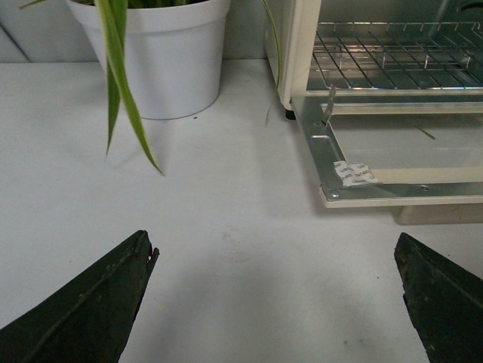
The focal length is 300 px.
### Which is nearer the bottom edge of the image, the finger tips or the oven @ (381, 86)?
the finger tips

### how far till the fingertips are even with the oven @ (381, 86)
about 25.8 centimetres

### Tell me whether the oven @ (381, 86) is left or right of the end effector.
right

